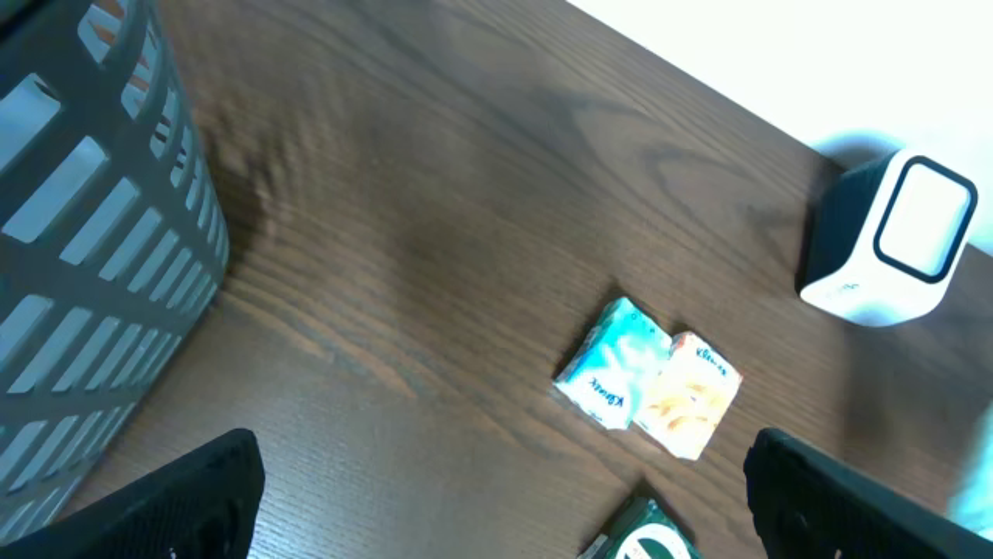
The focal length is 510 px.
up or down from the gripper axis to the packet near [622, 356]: down
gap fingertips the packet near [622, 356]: 25.1 cm
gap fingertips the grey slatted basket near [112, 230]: 14.6 cm
